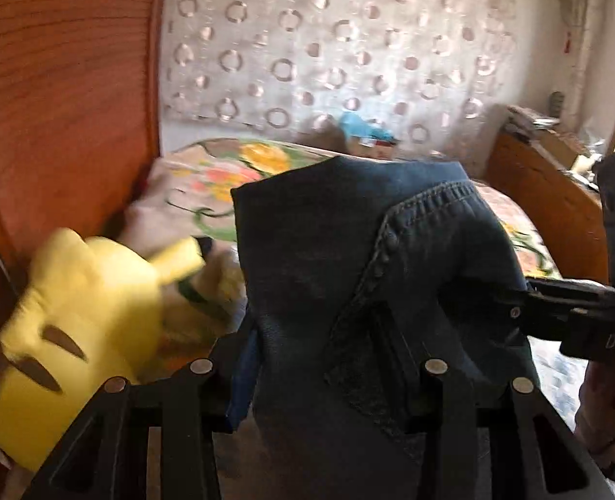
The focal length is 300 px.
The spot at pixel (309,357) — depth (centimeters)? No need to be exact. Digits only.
11
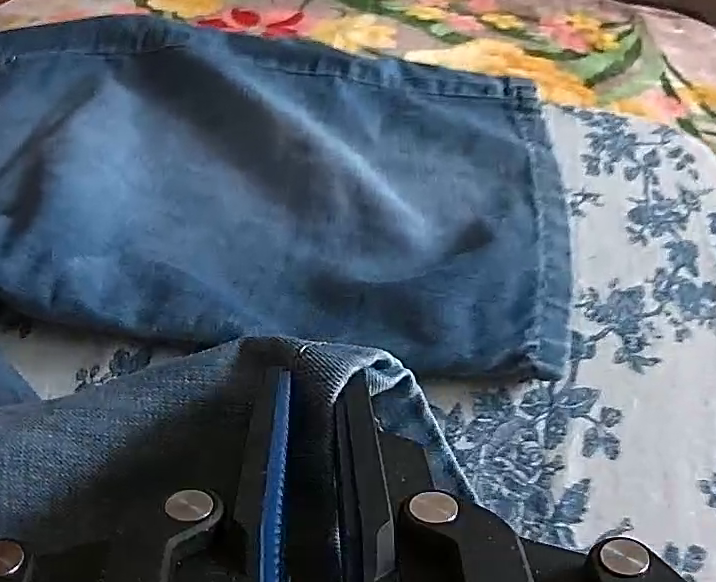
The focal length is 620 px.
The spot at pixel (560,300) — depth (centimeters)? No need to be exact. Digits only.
24
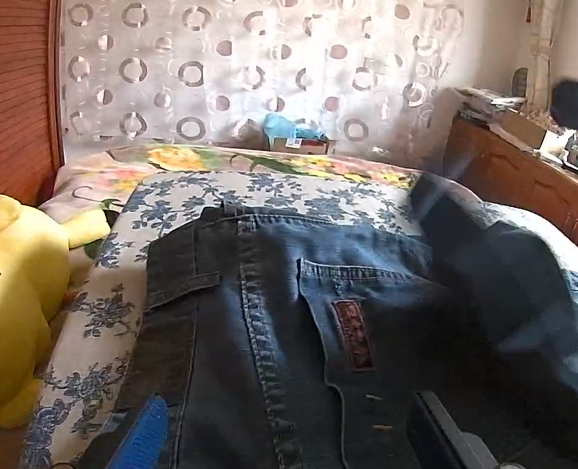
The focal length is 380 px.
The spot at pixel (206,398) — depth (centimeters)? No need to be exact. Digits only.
17
